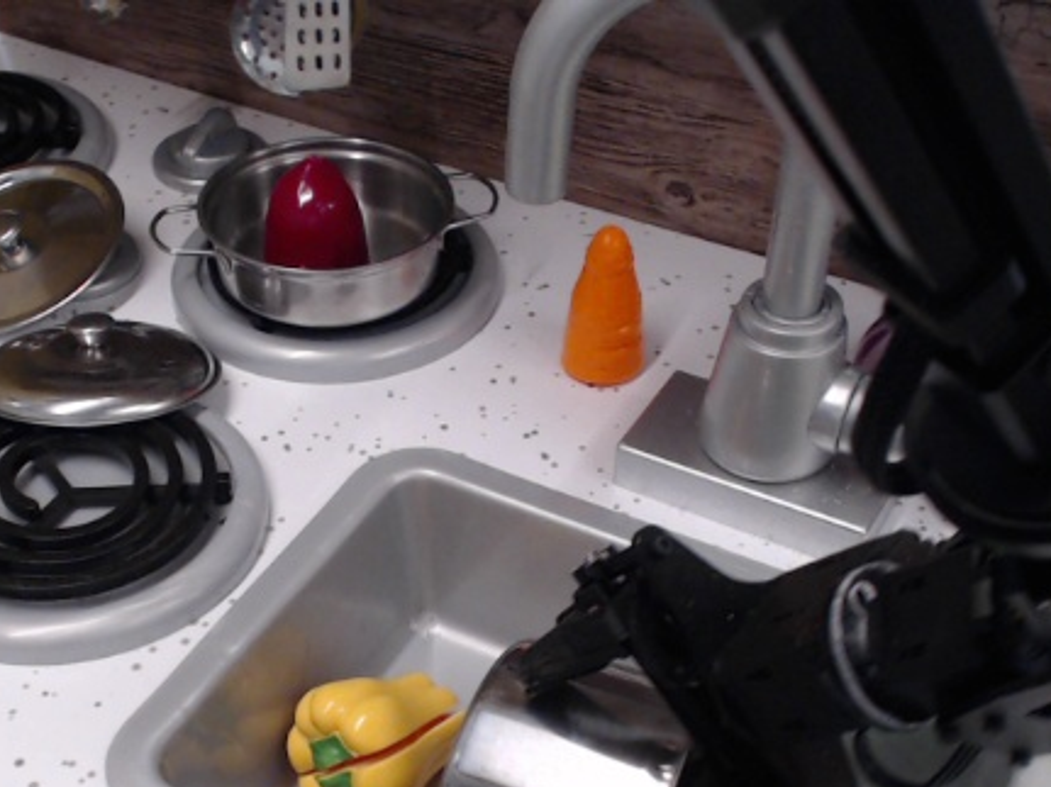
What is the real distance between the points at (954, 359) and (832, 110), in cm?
6.7
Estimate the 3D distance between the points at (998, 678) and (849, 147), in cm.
18.5
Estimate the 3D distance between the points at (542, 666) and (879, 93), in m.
0.265
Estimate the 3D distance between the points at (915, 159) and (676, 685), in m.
0.240
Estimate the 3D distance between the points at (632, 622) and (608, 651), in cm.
1.1
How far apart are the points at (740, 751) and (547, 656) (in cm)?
5.8
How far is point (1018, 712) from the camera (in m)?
0.316
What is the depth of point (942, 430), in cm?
24.5
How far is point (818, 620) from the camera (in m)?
0.355
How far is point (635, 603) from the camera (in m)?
0.386
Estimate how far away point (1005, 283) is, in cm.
19.4
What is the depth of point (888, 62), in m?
0.157
